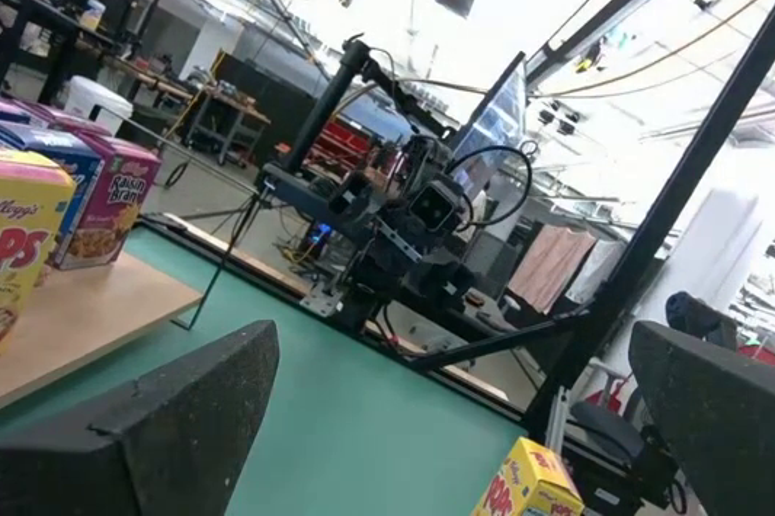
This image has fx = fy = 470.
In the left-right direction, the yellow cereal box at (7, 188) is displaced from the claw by 9 in to the left.
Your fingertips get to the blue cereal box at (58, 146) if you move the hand 11 in to the left, 1 in up and 10 in forward.
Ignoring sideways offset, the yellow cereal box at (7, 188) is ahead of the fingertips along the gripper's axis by 6 in.
